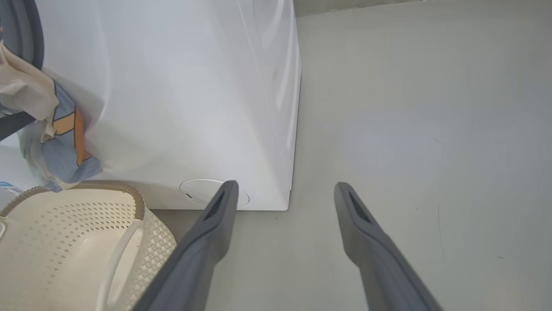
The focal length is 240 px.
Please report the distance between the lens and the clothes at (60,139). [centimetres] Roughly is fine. approx. 26 centimetres
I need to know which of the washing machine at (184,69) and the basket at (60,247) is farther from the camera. the basket
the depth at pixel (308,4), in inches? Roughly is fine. approx. 30 inches
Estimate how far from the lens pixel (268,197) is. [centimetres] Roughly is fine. approx. 37 centimetres
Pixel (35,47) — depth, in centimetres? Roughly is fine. approx. 21 centimetres
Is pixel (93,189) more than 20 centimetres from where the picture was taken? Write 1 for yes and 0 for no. 1
